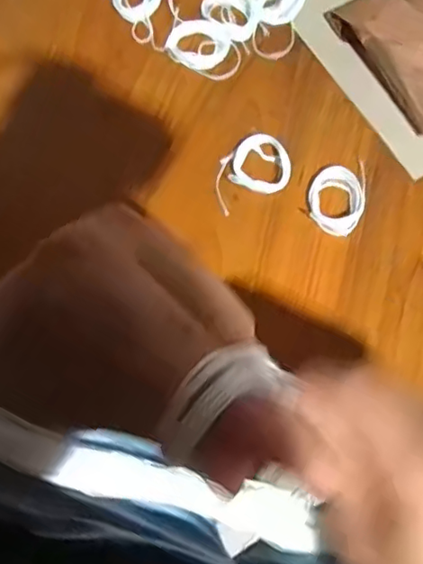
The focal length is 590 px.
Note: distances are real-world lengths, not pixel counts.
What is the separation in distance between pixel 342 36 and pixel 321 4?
0.100 feet

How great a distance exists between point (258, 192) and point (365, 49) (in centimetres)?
12.9

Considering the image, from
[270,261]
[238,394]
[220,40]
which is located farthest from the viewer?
[220,40]

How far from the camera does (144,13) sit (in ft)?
1.41

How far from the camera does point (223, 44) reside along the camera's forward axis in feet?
1.37

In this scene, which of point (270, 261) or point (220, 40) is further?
point (220, 40)

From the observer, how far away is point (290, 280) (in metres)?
0.37

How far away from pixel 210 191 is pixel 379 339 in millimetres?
145

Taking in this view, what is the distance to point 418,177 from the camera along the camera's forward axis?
38.6 centimetres

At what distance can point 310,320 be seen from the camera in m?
0.37

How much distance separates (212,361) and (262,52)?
12.94 inches

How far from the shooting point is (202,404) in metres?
0.14

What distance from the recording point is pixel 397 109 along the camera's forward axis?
396mm

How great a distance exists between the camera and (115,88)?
1.353 feet

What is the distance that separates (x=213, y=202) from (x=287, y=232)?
5.2cm

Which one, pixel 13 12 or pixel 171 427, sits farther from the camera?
pixel 13 12

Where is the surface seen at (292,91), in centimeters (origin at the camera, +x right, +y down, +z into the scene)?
(5.6, -13.3, 41.0)

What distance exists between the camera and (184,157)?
15.72 inches

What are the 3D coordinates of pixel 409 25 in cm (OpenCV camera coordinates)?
(13.9, -17.9, 40.6)

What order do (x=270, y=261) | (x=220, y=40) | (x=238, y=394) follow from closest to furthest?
(x=238, y=394) < (x=270, y=261) < (x=220, y=40)

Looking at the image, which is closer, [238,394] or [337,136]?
[238,394]

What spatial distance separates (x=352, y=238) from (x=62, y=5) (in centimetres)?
26.5

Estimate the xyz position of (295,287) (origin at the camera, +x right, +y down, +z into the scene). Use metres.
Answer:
(0.054, 0.004, 0.372)
